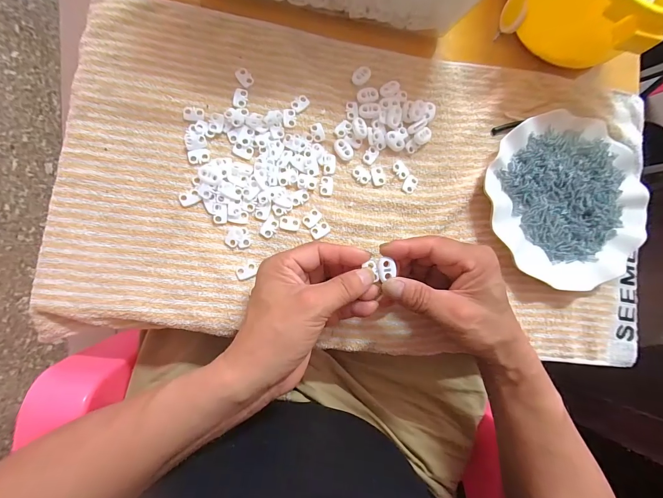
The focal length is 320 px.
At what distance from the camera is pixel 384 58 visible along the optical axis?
12.97 inches

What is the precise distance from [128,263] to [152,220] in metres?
0.042

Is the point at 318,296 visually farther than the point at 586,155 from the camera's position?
No

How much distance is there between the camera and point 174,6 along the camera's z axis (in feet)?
0.952

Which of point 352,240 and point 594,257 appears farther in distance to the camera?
point 594,257

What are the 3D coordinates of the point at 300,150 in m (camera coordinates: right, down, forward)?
(-0.031, -0.095, 0.302)

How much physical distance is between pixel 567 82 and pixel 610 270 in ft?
0.706

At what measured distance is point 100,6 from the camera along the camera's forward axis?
0.911ft

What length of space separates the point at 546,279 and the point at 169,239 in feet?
1.205

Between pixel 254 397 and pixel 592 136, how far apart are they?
0.424 metres

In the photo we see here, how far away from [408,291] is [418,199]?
0.362 feet

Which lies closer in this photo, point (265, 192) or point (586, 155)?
point (265, 192)

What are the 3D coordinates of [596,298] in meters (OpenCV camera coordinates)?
(0.290, 0.054, 0.356)

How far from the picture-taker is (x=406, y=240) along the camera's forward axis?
0.261 meters

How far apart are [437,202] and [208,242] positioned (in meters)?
0.228

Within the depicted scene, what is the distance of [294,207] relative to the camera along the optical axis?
0.300 metres

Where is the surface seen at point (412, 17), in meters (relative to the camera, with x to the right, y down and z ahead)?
(0.079, -0.228, 0.311)

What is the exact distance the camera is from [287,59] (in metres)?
0.309

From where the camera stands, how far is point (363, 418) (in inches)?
14.24

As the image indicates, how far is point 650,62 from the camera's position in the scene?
2.565 feet

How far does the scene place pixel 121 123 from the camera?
0.280 metres

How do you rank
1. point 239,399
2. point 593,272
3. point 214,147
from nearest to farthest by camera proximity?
1. point 239,399
2. point 214,147
3. point 593,272

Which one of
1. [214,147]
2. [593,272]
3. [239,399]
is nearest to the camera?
[239,399]
